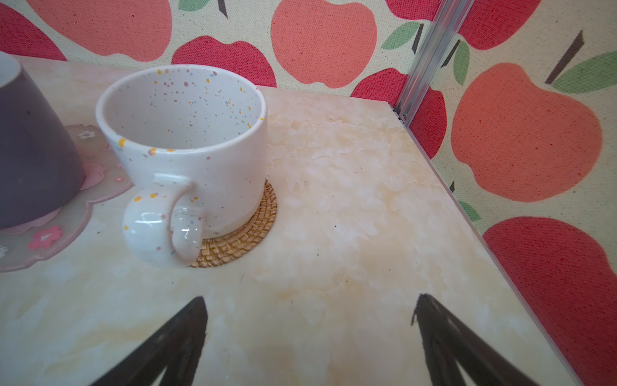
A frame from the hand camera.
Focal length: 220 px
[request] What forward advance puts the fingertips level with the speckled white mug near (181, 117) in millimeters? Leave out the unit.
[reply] 113
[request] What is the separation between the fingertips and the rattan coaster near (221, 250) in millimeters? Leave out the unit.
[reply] 106
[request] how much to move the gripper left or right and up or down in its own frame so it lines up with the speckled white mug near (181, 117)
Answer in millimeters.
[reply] left: 104, up: 57
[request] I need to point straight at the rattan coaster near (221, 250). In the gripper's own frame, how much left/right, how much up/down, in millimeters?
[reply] left: 72, down: 32
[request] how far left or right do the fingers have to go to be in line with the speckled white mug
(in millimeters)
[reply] left: 104
